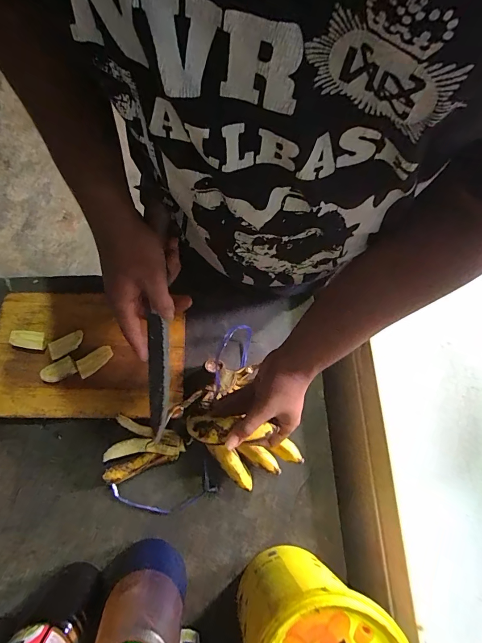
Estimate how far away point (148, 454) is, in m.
0.49
